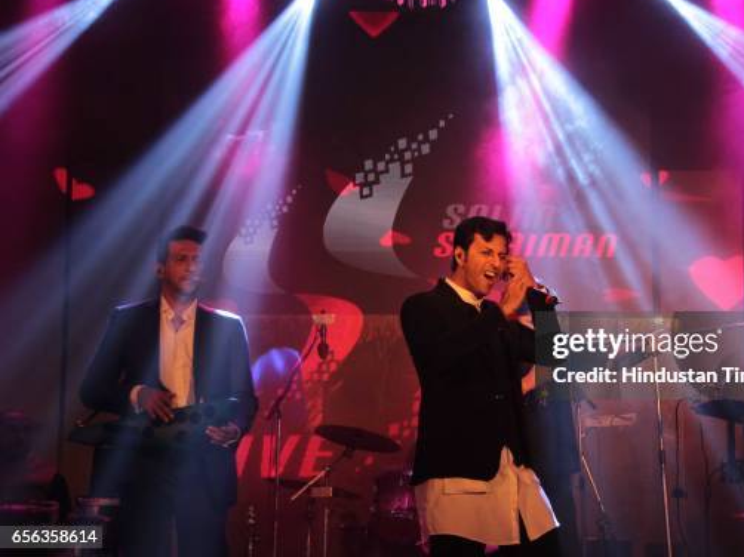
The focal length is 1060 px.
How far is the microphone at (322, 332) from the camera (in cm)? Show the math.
Edges: (323, 310), (323, 361)
Actual size parallel to the image plane ≈ 38.4 cm
Size in pixels = 361 − 310 = 51 px
Depth = focal length × actual size / size in pixels = 1060 × 38.4 / 51 = 798.1 cm
